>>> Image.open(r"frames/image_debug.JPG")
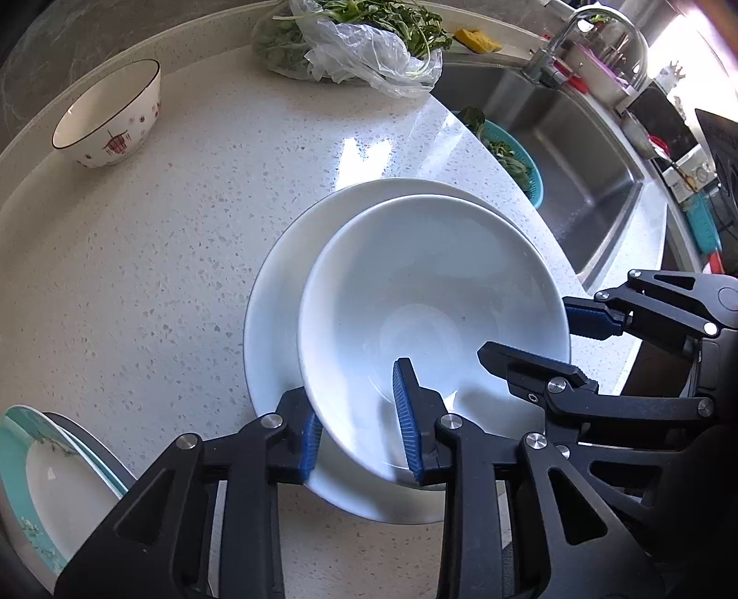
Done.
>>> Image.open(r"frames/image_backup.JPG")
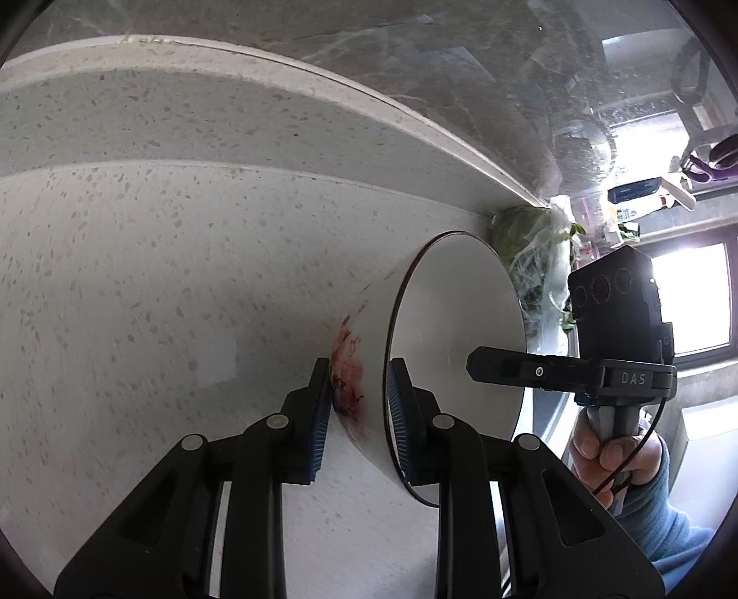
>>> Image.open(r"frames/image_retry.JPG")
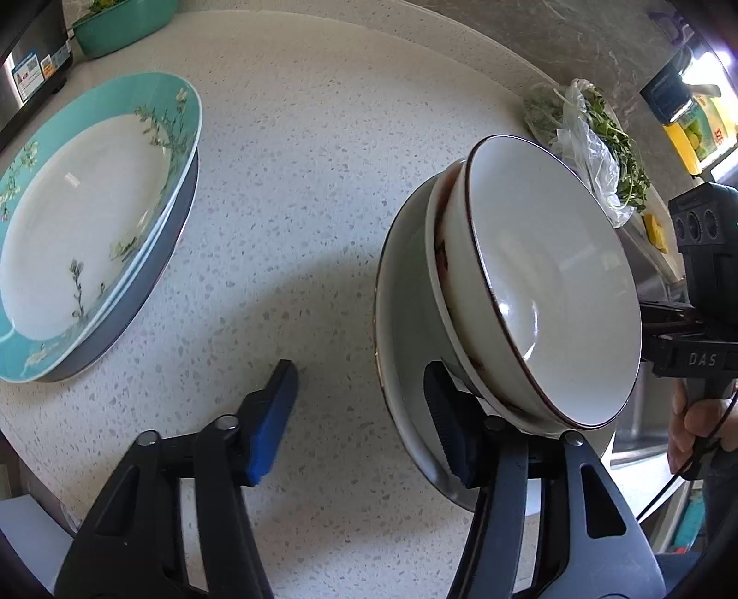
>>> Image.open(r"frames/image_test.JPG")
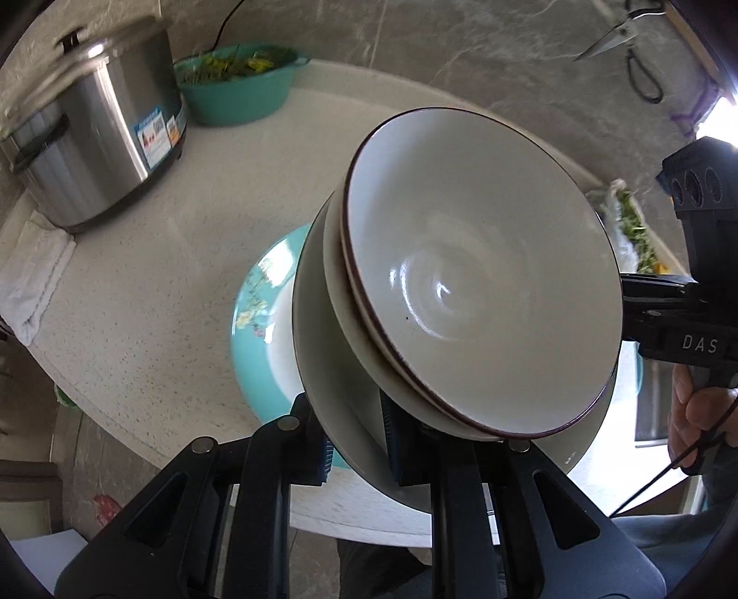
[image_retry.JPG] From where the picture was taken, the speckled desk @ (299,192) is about 143mm away.
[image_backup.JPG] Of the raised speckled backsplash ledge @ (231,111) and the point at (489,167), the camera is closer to the raised speckled backsplash ledge @ (231,111).
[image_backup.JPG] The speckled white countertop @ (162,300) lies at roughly 96mm from the camera.
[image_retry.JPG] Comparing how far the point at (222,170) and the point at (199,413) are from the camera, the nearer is the point at (199,413).
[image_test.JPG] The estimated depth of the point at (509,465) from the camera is 64mm.
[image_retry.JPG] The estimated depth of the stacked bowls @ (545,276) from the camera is 128mm.
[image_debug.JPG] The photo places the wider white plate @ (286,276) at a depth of 126mm.
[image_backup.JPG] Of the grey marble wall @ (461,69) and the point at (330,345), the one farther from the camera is the point at (330,345).
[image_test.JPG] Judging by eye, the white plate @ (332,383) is 86mm from the camera.
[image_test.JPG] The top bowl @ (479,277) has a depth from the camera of 119mm.
